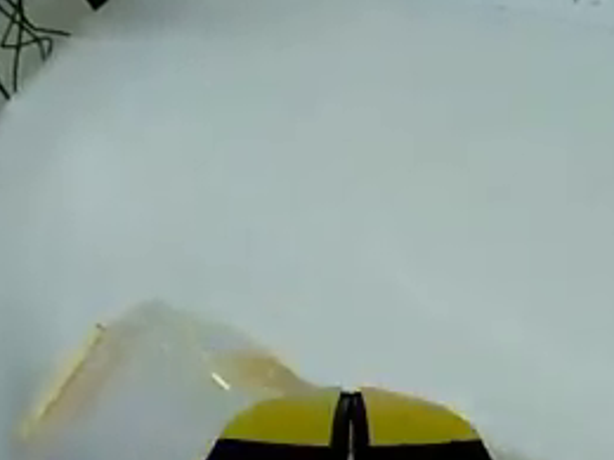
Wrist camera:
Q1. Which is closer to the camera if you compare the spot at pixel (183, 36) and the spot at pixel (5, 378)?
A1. the spot at pixel (5, 378)

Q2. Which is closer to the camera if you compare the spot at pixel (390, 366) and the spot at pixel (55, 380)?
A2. the spot at pixel (390, 366)

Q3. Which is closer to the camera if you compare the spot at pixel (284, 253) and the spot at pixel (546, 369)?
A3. the spot at pixel (546, 369)

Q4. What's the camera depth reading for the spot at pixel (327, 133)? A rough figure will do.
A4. about 291 mm

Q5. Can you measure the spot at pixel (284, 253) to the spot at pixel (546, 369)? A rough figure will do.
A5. about 140 mm

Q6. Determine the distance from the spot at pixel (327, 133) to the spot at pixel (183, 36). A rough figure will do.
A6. about 245 mm

